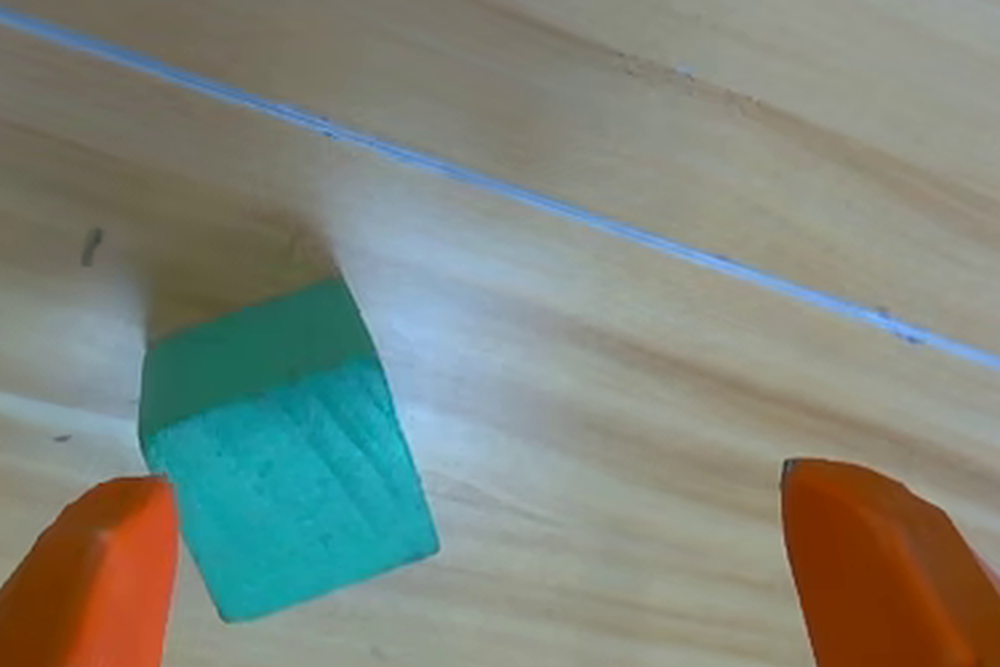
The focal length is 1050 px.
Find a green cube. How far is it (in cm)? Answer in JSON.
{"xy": [268, 406], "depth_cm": 16.6}
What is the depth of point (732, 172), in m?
0.207
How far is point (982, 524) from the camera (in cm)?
26.1
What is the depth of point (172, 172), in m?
0.186
